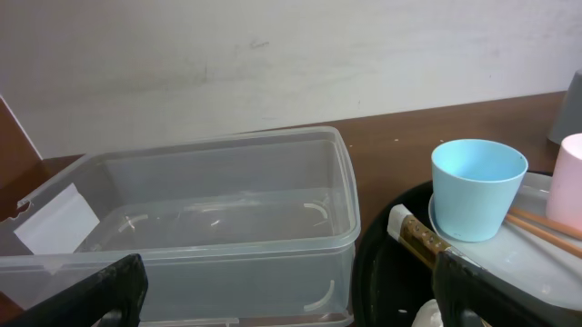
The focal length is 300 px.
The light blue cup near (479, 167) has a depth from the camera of 30cm.
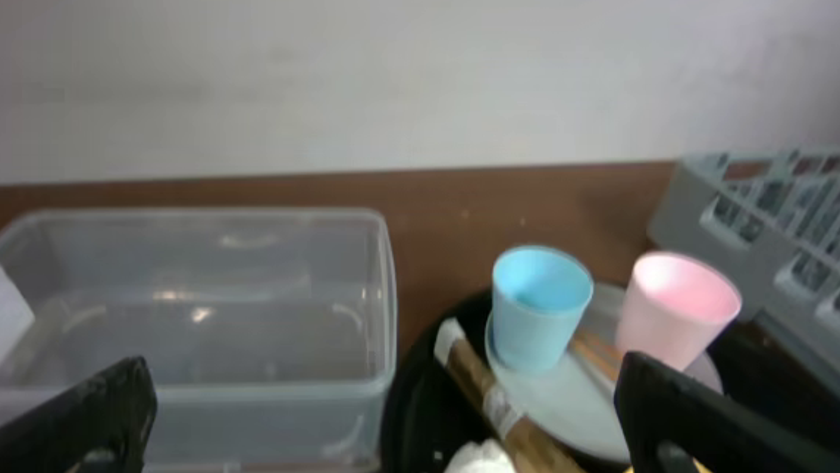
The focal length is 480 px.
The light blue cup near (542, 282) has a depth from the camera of 41cm.
